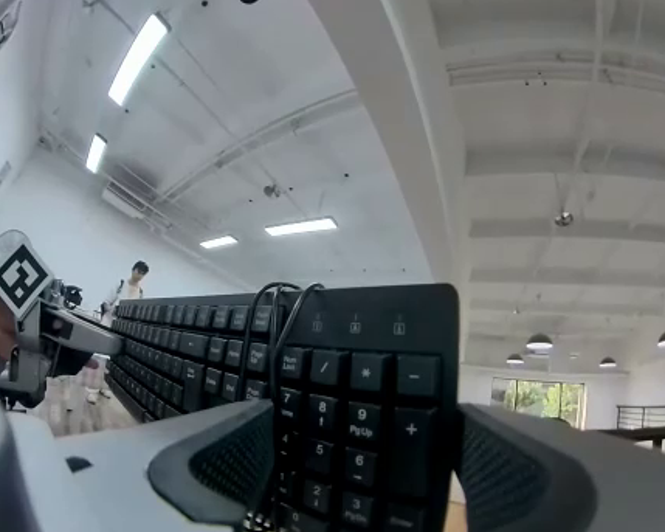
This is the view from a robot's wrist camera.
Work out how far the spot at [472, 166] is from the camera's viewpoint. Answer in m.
2.296 metres
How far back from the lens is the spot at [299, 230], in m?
3.151 metres
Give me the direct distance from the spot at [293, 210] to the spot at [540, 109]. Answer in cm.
378.0 centimetres
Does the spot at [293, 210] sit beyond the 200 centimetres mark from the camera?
yes
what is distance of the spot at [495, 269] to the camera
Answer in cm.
418.1 centimetres
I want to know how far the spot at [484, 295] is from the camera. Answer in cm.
484.9 centimetres
